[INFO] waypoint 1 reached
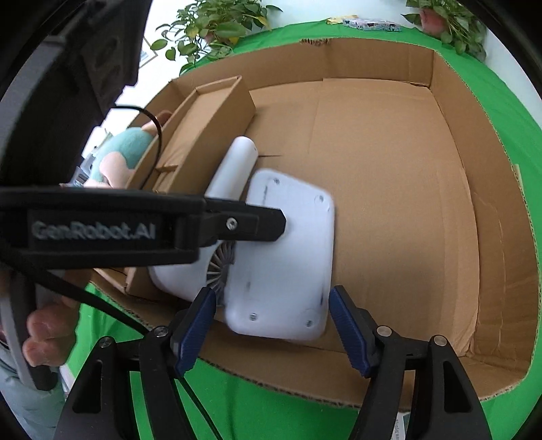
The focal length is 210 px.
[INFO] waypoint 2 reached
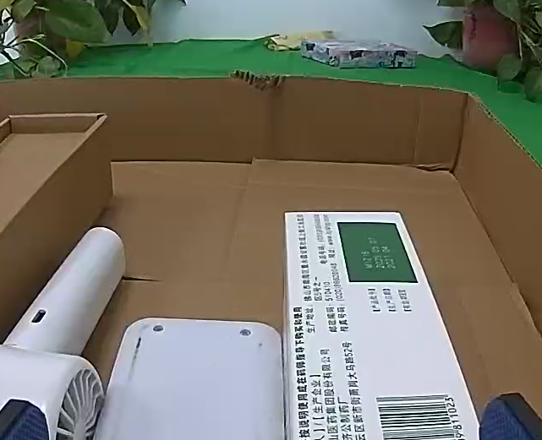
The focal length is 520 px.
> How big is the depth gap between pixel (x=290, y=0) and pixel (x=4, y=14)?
Roughly 261 mm
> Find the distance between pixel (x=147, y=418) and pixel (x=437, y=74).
Roughly 951 mm
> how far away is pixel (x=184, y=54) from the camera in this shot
Roughly 1028 mm
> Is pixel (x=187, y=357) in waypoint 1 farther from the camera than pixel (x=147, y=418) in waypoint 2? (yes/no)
No
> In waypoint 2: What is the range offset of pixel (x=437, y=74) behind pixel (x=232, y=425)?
Roughly 802 mm
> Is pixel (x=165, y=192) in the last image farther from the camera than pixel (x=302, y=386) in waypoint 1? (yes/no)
Yes
